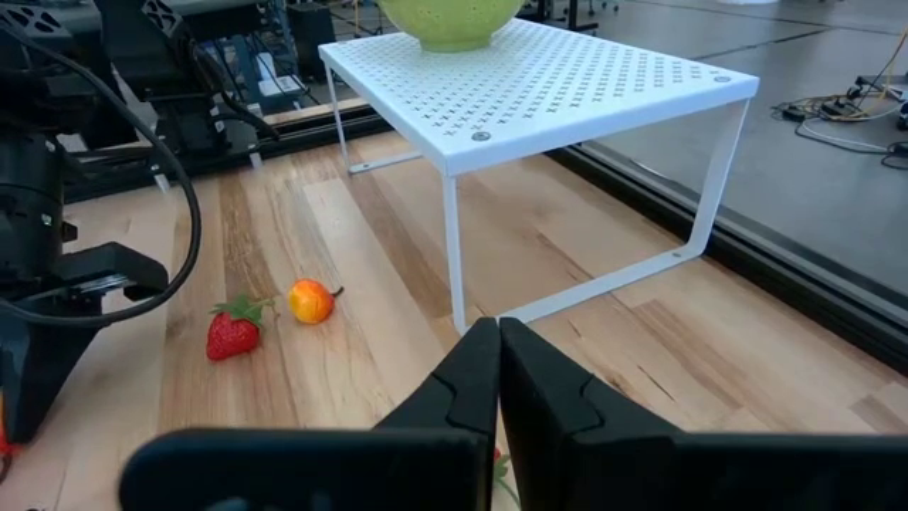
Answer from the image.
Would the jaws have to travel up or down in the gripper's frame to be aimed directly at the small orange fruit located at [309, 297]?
Down.

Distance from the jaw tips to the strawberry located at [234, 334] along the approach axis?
About 168 mm.

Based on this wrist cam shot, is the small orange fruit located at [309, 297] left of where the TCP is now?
Yes.

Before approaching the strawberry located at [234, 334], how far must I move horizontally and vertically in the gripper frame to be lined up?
Left: 158 mm, down: 99 mm.

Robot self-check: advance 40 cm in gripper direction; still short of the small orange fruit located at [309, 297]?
No.

